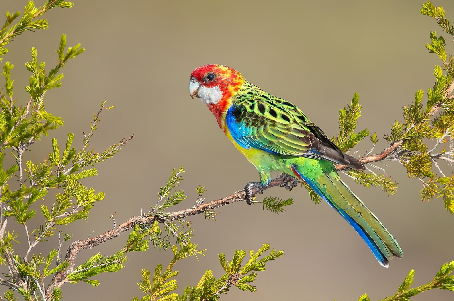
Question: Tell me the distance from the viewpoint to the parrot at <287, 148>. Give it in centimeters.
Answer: 43.3 centimeters

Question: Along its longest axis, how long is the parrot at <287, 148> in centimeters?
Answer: 29.0 centimeters

